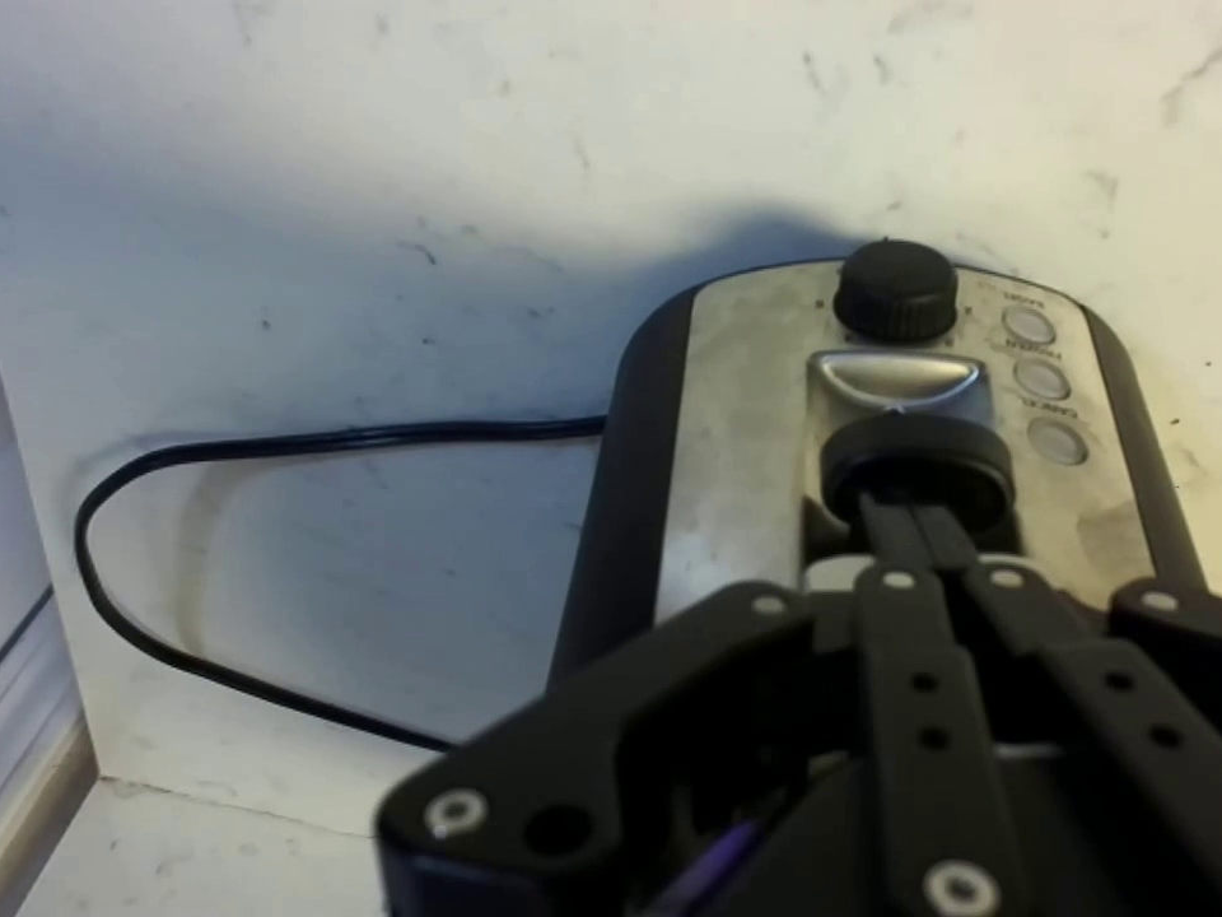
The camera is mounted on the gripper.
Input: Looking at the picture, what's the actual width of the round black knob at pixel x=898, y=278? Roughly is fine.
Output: 1 inch, roughly.
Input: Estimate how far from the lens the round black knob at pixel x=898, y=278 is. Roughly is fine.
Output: Close to 8 inches.
